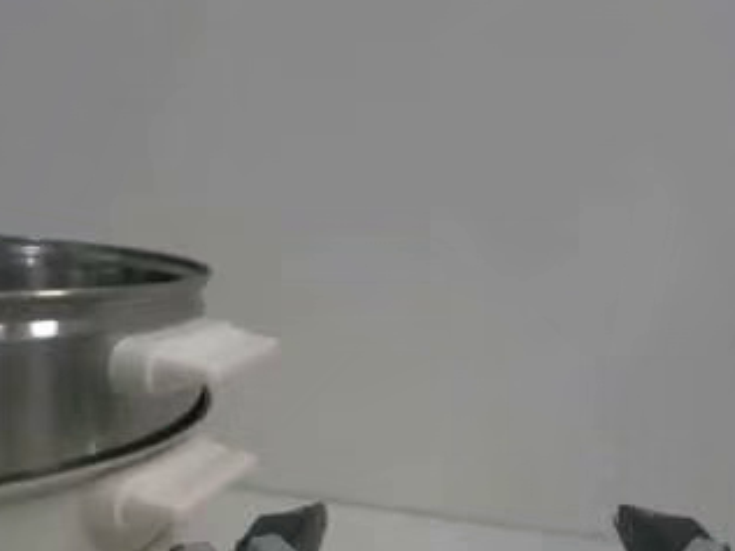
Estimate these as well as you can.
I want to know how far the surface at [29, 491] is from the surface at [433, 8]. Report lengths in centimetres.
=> 47.3 cm
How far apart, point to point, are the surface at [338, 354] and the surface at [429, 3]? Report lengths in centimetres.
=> 29.4 cm
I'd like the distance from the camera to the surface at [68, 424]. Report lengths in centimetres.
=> 31.8 cm
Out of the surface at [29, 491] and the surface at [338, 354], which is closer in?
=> the surface at [29, 491]
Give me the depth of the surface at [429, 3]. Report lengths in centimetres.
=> 62.8 cm
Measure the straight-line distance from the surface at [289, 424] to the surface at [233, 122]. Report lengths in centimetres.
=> 26.3 cm
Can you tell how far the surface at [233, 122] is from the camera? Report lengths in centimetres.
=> 67.7 cm
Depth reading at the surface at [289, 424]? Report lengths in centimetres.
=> 68.1 cm
